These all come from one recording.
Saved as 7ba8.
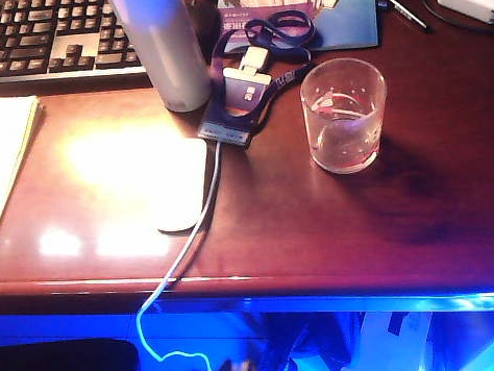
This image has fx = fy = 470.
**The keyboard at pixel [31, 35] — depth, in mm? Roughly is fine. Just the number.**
642

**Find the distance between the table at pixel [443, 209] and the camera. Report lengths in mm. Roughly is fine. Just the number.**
449

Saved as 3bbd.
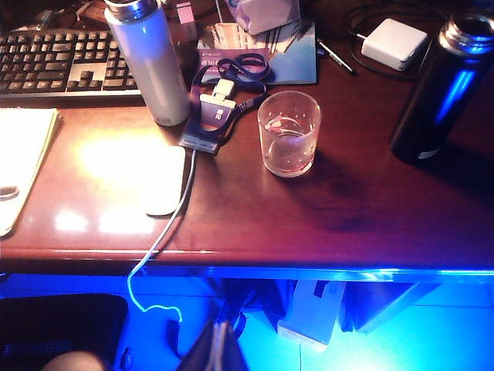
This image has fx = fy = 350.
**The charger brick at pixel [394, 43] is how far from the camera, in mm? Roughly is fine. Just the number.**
578

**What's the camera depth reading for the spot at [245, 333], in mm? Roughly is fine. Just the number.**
1275

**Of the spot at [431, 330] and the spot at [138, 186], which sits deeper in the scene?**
spot at [431, 330]

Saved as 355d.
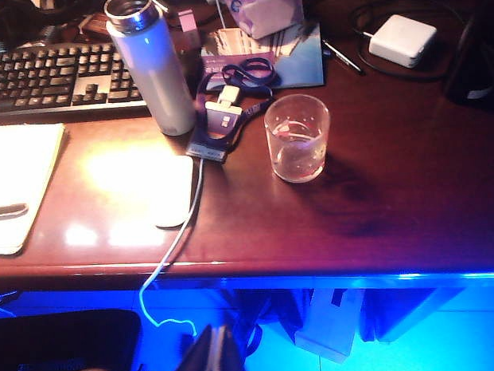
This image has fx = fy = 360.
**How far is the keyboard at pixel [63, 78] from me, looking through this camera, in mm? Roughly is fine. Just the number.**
622

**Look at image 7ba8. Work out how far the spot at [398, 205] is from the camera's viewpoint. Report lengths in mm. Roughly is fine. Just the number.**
459

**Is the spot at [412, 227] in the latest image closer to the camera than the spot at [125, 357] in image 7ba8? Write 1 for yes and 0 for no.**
1

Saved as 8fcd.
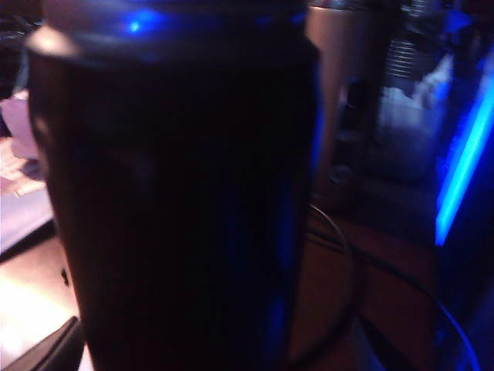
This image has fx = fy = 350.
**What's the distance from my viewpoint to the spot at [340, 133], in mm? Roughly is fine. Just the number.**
313

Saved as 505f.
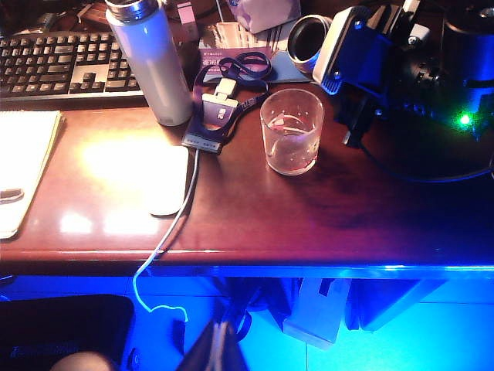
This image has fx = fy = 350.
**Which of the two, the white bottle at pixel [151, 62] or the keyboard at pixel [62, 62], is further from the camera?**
keyboard

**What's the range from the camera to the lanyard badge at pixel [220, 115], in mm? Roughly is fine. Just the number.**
549

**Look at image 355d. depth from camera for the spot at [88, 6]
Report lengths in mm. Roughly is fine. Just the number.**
748

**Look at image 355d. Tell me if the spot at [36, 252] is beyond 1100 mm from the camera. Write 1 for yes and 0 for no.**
0

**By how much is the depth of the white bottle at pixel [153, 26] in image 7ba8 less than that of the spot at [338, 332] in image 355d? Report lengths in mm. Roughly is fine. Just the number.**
635

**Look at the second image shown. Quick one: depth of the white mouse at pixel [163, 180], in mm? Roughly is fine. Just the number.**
495

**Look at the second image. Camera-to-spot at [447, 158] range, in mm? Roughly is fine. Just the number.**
494

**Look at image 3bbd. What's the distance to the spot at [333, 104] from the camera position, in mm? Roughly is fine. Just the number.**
558

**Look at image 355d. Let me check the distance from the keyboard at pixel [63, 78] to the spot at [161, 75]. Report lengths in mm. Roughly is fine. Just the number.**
253

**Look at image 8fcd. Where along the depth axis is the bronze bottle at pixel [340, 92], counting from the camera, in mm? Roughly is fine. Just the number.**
296

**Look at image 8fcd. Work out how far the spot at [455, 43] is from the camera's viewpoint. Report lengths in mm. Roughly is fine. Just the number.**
496

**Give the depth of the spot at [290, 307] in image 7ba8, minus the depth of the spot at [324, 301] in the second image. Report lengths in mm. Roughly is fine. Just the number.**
-683

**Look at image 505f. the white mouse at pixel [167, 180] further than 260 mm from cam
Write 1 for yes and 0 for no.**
1

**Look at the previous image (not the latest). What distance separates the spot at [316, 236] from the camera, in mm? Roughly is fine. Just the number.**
313

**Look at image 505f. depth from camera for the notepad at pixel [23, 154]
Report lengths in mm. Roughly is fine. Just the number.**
535

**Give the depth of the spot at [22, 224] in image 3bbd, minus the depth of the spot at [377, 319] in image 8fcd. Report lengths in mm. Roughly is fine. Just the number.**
246

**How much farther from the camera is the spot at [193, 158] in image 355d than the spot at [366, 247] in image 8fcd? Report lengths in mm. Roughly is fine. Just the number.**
231

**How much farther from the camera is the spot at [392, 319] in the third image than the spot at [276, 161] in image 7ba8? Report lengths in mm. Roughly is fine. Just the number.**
495

